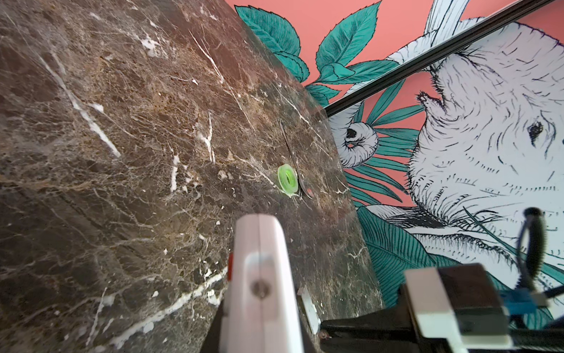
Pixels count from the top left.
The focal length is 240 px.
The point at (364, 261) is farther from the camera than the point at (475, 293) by 53.8 cm.
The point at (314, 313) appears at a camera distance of 37.1 cm.
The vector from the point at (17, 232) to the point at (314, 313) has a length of 35.6 cm.
